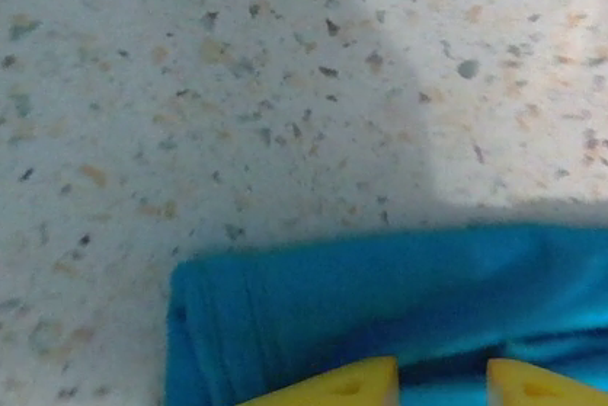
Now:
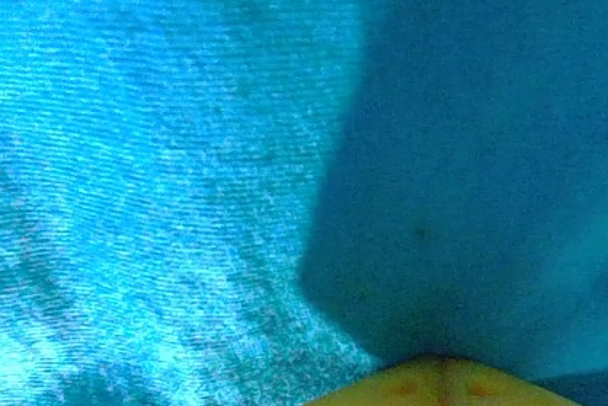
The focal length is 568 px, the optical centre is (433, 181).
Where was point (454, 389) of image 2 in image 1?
on the gripper
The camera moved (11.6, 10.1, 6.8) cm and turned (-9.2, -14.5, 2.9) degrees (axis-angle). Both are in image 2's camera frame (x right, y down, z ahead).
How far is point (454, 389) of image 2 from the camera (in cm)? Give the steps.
Match in image 1: it moves with the camera, so can't triangulate
Depth by eye ≈ 7.7 cm
